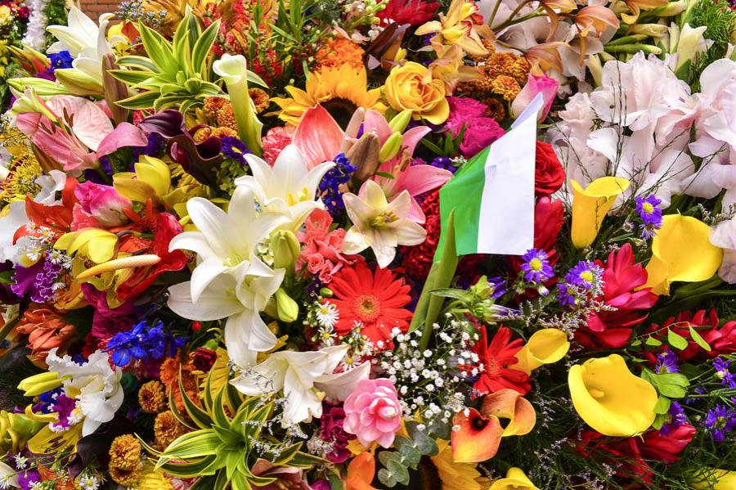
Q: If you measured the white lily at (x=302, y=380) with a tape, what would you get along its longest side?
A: 147 mm
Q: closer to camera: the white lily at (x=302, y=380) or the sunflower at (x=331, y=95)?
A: The white lily
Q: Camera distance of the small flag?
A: 733 mm
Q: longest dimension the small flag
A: 178 mm
